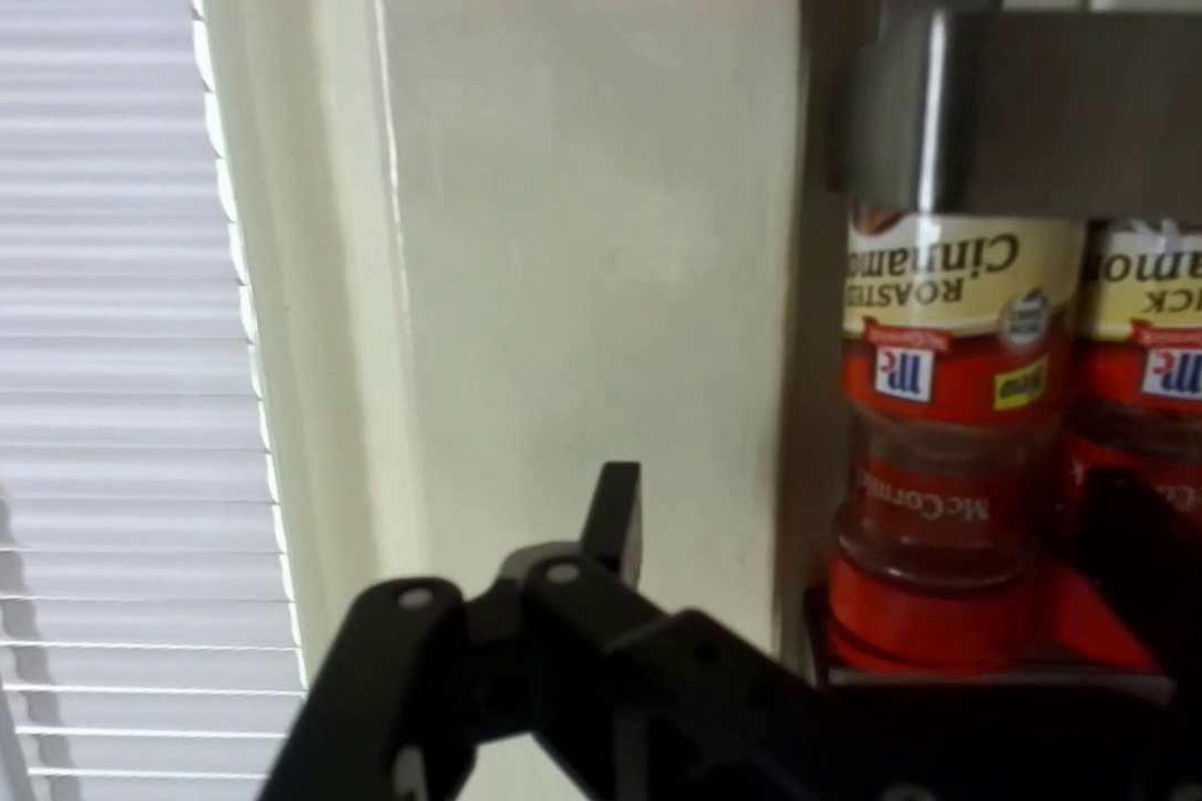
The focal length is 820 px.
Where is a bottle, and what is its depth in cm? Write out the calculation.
Location: (959, 284)
Edge pixels: (851, 436), (1045, 450)
Apparent size = √((1045 - 851)² + (450 - 436)²) = 195 px
Physical size ≈ 3.7 cm
Depth = focal length × physical size / apparent size = 820 × 3.7 / 195 = 15.6 cm
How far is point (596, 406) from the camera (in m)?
0.182
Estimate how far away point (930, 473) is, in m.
0.160
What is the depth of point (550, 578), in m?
0.113
